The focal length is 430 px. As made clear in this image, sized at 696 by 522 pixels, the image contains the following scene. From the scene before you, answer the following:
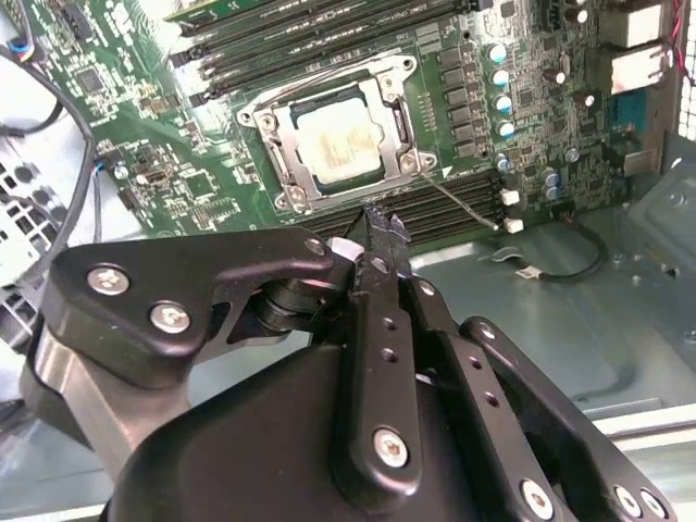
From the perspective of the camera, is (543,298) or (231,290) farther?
(543,298)

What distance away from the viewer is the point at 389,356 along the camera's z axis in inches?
3.30

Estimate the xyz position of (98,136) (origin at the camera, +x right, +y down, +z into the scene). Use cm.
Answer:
(-14.6, -7.2, 25.2)

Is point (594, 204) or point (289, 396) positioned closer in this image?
point (289, 396)

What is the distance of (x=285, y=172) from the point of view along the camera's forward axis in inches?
10.07

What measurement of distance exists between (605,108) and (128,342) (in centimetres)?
26.6

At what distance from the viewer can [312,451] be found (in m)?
0.064

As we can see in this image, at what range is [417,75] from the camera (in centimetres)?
23.0

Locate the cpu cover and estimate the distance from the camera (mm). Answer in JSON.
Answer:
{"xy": [327, 95], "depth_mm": 233}

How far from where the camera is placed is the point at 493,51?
0.711 feet

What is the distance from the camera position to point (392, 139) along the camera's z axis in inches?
9.54

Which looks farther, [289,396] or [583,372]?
[583,372]

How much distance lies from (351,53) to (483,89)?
2.91 inches

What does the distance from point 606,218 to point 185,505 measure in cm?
28.2

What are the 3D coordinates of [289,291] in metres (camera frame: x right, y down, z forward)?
(-0.014, 0.008, 0.106)

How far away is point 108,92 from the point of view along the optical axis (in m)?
0.238

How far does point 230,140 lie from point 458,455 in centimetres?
22.3

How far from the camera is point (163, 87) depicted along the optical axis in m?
0.236
